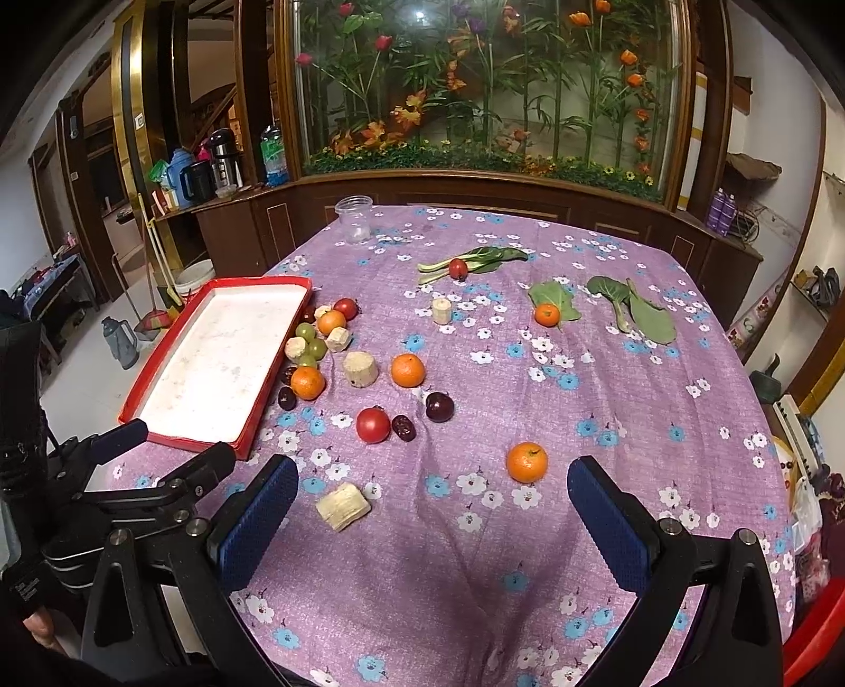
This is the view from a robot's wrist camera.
1. Approaching the lone orange @ (x=527, y=463) to sweep it over to the pale chunk: come at it from the right or left, in camera terms?
right
2. For someone standing opposite the camera and facing it, is the lone orange @ (x=527, y=463) to their right or left of the pale chunk?
left
